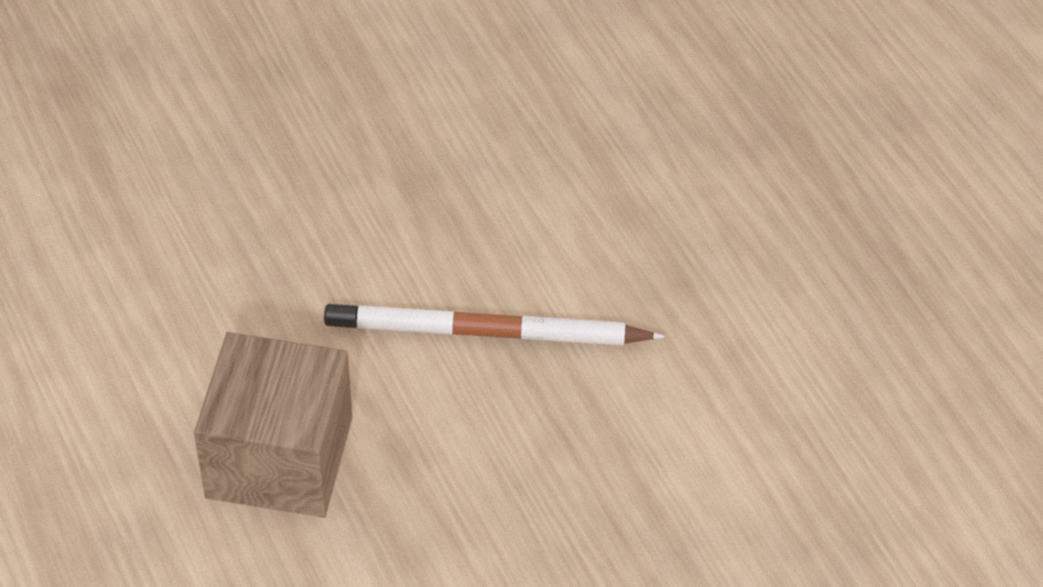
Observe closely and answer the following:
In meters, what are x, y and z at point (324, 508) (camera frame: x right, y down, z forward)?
(-0.079, 0.086, 0.913)

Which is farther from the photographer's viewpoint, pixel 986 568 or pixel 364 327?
pixel 364 327

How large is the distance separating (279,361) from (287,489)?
1.99 inches

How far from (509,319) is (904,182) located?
0.652 ft

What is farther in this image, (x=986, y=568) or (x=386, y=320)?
(x=386, y=320)

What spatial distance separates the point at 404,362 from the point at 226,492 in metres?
0.100

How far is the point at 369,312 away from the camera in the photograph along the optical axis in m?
0.972

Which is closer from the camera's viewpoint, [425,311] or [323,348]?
[323,348]

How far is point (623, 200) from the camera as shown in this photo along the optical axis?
102.5 centimetres

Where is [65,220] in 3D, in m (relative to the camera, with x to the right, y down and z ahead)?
(-0.201, -0.032, 1.013)

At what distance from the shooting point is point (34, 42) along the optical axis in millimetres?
1078

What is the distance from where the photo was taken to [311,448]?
882mm

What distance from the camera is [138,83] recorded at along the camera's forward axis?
1064mm

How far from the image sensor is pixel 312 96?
1060 millimetres

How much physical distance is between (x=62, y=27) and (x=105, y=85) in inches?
1.75

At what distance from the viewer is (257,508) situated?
0.923 m

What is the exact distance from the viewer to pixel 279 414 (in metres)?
0.891
